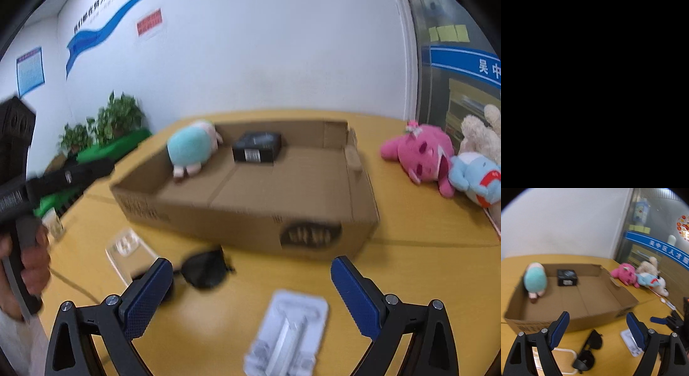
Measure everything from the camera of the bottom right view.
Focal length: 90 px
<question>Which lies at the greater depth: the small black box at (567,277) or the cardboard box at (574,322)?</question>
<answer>The small black box</answer>
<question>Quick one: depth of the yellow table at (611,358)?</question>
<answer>About 18.1 centimeters</answer>
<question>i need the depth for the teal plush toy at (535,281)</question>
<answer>About 26.4 centimeters</answer>
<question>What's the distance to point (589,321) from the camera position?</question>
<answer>About 22.4 centimeters</answer>
